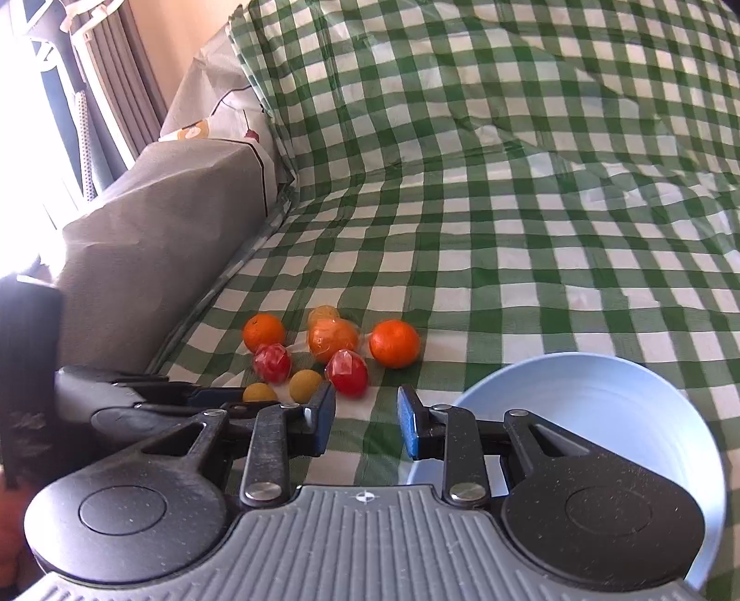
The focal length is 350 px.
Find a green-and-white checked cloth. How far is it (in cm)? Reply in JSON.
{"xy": [517, 178], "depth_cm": 40.5}
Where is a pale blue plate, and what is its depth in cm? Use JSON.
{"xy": [613, 401], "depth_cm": 18.1}
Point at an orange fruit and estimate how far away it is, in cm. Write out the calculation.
Position in the image: (394, 341)
Endpoints: (369, 344), (420, 344)
Size in pixels = 420 - 369 = 51 px
Physical size ~ 3.8 cm
Distance = focal length * physical size / size in pixels = 350 * 3.8 / 51 = 26.1 cm
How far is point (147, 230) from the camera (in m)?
0.289
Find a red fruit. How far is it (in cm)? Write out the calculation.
Position in the image: (345, 372)
Endpoints: (328, 362), (368, 382)
Size in pixels = sqrt((368 - 328)**2 + (382 - 362)**2) = 45 px
Physical size ~ 3.1 cm
Distance = focal length * physical size / size in pixels = 350 * 3.1 / 45 = 24.1 cm
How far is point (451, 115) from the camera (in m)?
0.433
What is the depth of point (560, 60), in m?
0.335
